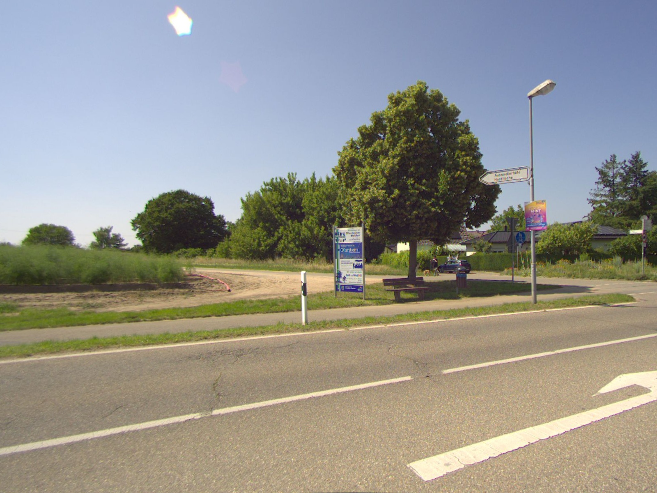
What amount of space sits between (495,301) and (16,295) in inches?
612

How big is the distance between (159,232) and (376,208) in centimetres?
6648

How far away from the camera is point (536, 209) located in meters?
11.7

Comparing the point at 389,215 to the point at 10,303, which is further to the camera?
the point at 389,215

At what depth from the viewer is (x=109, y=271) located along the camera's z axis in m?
17.8

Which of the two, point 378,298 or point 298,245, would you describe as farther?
point 298,245

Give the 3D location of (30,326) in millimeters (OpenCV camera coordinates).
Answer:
(-6892, 1787, 9884)

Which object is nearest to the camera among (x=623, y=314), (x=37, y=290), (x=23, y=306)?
(x=623, y=314)

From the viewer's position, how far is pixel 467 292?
16.5 meters

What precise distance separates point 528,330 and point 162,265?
16.2 metres

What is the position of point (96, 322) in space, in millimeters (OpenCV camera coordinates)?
(-5759, 1818, 10477)

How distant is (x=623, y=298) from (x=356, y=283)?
8.76 meters

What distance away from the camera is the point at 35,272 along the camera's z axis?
16615 mm

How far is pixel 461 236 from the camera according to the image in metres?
71.6

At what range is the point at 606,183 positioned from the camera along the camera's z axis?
76.3 meters

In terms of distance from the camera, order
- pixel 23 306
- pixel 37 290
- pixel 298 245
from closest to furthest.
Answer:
pixel 23 306
pixel 37 290
pixel 298 245

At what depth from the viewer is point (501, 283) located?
1943 centimetres

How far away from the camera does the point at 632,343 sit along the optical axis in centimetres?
625

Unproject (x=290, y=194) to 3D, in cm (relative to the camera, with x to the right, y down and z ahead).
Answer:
(-537, -711, 5805)

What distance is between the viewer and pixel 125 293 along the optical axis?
52.5ft

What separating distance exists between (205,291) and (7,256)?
27.5ft

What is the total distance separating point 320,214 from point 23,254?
37.5 meters
